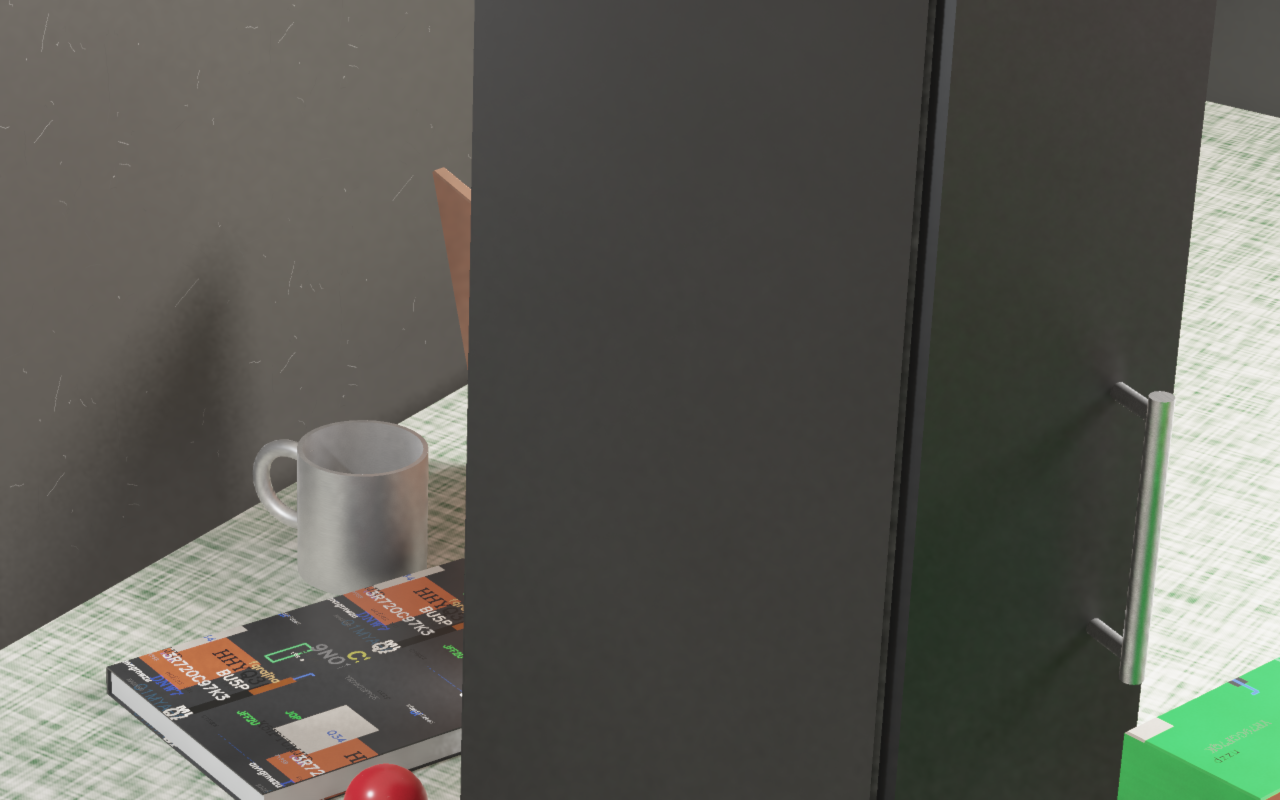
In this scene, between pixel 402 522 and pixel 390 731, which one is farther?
pixel 402 522

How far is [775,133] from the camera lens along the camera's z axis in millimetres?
1408

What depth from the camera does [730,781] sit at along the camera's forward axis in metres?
1.534

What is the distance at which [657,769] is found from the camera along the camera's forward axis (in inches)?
60.98

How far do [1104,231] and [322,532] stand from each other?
696mm

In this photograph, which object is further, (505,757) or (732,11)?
(505,757)

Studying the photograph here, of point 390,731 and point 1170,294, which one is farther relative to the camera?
point 390,731

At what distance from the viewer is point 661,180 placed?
4.718 ft

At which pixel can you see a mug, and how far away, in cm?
(353, 502), 198.7 cm

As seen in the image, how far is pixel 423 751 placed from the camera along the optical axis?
1840mm

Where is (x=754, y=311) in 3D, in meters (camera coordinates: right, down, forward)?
(0.047, -0.036, 1.442)

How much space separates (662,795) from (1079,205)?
0.331 m

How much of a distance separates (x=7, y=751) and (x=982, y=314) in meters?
0.669

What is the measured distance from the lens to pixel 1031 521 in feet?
4.831

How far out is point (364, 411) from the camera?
232.6 centimetres

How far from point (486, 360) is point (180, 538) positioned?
2.364ft

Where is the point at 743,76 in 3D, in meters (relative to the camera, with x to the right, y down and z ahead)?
(0.041, -0.129, 1.404)

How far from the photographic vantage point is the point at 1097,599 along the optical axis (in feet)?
4.947
